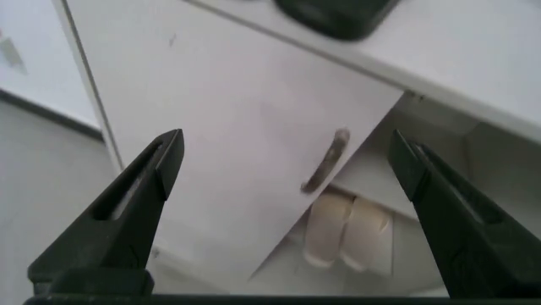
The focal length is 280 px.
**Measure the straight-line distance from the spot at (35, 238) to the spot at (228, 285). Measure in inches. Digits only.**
20

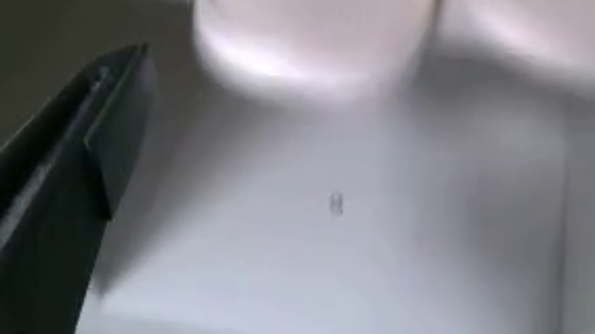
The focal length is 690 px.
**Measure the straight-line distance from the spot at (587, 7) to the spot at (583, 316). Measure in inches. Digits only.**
8

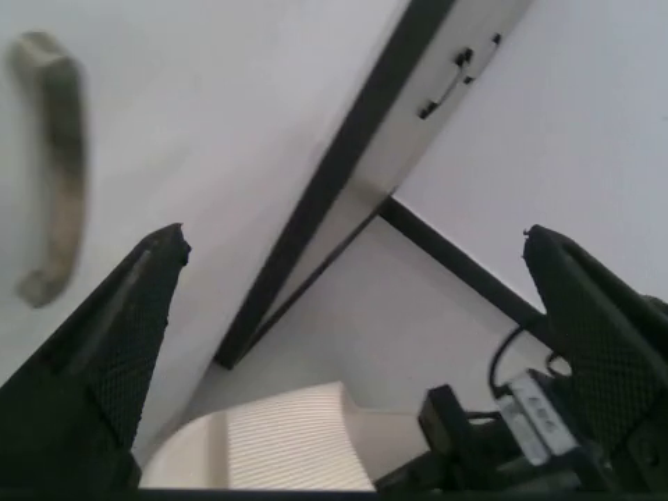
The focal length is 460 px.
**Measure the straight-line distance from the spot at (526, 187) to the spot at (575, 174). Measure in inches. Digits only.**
4

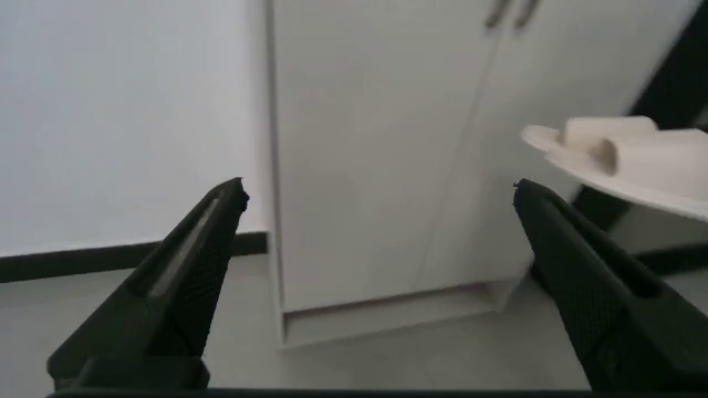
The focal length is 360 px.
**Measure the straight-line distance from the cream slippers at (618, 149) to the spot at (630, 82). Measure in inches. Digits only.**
13

